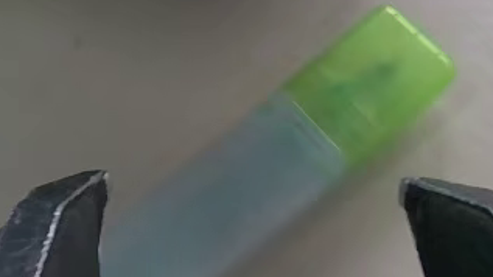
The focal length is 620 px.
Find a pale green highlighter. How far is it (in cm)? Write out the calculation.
Pixel: (265, 176)
Opposite edges: (213, 144), (281, 229)
Size in pixels = √((281 - 213)² + (229 - 144)²) = 109 px
True size ≈ 2.6 cm
Depth = focal length · true size / size in pixels = 620 · 2.6 / 109 = 14.8 cm
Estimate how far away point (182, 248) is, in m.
0.144
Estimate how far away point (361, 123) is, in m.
0.144
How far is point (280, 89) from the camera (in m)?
0.150
